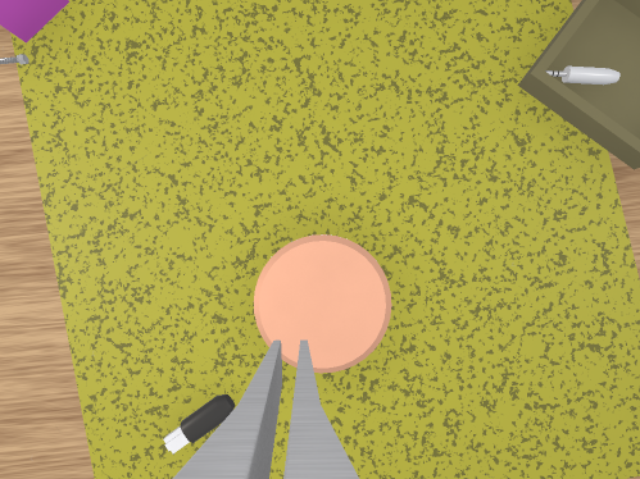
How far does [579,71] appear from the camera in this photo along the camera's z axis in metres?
0.273

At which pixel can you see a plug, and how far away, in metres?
(200, 423), 0.271 metres

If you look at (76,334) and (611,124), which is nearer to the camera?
(611,124)

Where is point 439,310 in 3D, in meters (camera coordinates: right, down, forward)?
(0.082, 0.049, 0.283)

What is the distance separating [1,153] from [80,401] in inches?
7.26

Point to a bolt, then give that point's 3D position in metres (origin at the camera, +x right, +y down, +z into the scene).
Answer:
[14,59], at (-0.215, -0.127, 0.293)

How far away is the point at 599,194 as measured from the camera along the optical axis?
0.283 m

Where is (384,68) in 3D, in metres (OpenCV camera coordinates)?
(0.045, -0.120, 0.290)

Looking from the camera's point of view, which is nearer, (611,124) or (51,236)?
(611,124)

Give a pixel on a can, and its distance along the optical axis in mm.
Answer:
(323,301), 250 mm

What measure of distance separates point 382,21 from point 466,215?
14.9cm

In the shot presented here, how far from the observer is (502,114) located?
0.287m

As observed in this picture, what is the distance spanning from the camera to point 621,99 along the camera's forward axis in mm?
282

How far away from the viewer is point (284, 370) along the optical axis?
0.284m

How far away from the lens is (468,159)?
286 mm

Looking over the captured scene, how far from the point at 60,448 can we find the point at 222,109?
10.30 inches

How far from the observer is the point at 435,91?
288mm

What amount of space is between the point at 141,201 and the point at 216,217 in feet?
0.176

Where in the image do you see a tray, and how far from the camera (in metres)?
(613,49), 0.283 metres

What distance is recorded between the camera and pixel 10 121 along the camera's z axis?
0.297m
